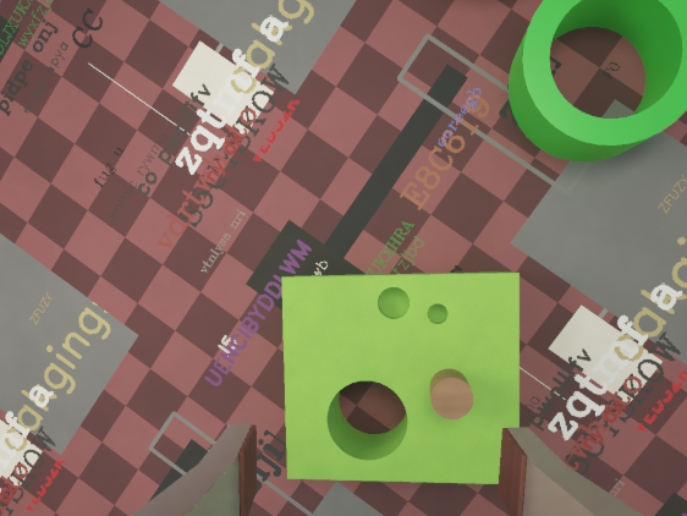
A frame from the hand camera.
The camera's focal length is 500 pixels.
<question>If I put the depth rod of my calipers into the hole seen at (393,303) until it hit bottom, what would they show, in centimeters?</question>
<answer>1.3 cm</answer>
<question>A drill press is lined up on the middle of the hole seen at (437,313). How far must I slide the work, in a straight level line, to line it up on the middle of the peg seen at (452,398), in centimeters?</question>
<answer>4.8 cm</answer>
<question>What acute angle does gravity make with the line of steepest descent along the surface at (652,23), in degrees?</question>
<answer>0°</answer>
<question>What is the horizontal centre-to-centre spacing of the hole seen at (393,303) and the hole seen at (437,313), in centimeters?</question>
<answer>2.9 cm</answer>
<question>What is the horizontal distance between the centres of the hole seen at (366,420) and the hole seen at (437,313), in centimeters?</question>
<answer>8.3 cm</answer>
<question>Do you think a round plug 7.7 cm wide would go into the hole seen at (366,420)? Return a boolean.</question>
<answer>false</answer>
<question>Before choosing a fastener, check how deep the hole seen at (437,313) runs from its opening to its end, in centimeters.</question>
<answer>1.1 cm</answer>
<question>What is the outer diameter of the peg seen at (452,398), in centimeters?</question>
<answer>2.5 cm</answer>
